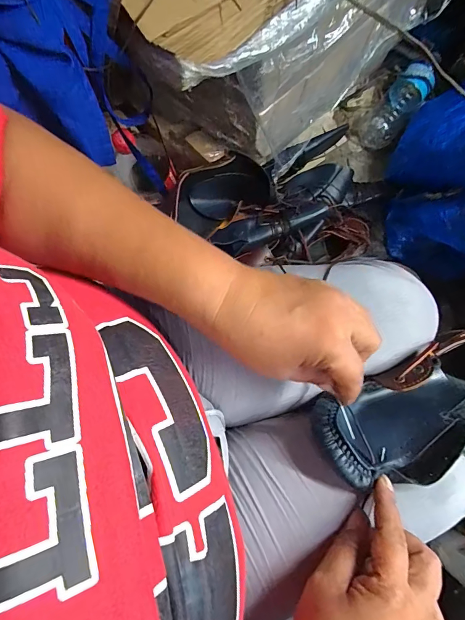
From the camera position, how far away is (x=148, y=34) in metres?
0.358

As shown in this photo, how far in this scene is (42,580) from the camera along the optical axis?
11.9 centimetres

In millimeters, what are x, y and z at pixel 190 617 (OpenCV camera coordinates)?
(-20, 151, 181)

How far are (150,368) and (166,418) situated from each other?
0.106 ft

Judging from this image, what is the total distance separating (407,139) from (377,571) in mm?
745

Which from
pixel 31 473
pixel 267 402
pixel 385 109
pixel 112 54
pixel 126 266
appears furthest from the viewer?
pixel 385 109

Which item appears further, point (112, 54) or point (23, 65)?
point (112, 54)

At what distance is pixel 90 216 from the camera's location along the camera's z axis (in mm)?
235

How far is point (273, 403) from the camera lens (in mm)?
331

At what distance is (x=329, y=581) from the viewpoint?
24.1 cm

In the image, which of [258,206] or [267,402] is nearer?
[267,402]

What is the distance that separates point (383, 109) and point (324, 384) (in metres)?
0.743

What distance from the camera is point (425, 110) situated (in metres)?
0.749

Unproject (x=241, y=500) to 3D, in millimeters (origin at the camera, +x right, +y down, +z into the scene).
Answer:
(7, 154, 298)

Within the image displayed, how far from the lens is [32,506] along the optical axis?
125mm

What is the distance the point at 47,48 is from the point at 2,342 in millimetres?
329

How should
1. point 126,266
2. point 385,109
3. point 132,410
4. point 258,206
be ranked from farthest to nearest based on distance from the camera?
point 385,109
point 258,206
point 126,266
point 132,410

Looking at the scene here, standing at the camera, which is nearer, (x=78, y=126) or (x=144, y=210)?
(x=144, y=210)

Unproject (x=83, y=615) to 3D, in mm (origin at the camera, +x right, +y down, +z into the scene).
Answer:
(-49, 101, 122)

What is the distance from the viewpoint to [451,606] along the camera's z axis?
58.5 centimetres

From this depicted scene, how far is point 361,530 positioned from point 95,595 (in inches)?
8.33

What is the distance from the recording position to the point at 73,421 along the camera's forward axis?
14.5 centimetres

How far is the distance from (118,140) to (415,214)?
0.559m
